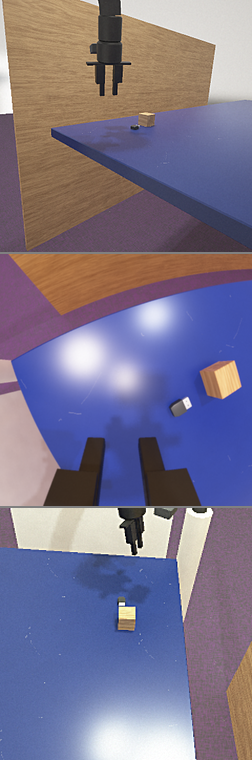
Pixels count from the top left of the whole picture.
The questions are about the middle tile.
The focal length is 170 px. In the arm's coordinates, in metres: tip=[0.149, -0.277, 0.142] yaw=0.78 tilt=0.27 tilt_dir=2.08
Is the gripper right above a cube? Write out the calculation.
Cube: at (221, 379)
Going straight down, the gripper lands at: (115, 409)
Gap right in the picture ≈ 0.138 m
Gap up in the picture ≈ 0.044 m
Picture right, in the arm's axes = (cos(yaw), sin(yaw)) = (cos(0.78), sin(0.78)) = (0.711, 0.703)
Picture up, in the arm's axes = (-sin(yaw), cos(yaw)) = (-0.703, 0.711)
Move = gap right × picture right + gap up × picture up = 0.138 × (0.711, 0.703) + 0.044 × (-0.703, 0.711) = (0.067, 0.128) m
Target = tip + move = (0.149, -0.277) + (0.067, 0.128) = (0.216, -0.149) m
Length of the move = √(0.067² + 0.128²) = 0.144 m
Lined up (within 0.02 m)? 0.144 ≥ 0.02, so no
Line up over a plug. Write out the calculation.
Plug: at (180, 407)
Going straight down, the gripper lands at: (115, 409)
Gap right in the picture ≈ 0.090 m
Gap up in the picture ≈ 0.003 m
Picture right, in the arm's axes = (cos(yaw), sin(yaw)) = (cos(0.78), sin(0.78)) = (0.711, 0.703)
Picture up, in the arm's axes = (-sin(yaw), cos(yaw)) = (-0.703, 0.711)
Move = gap right × picture right + gap up × picture up = 0.090 × (0.711, 0.703) + 0.003 × (-0.703, 0.711) = (0.062, 0.065) m
Target = tip + move = (0.149, -0.277) + (0.062, 0.065) = (0.211, -0.212) m
Length of the move = √(0.062² + 0.065²) = 0.090 m
Lined up to begin with (within 0.02 m)? 0.090 ≥ 0.02, so no
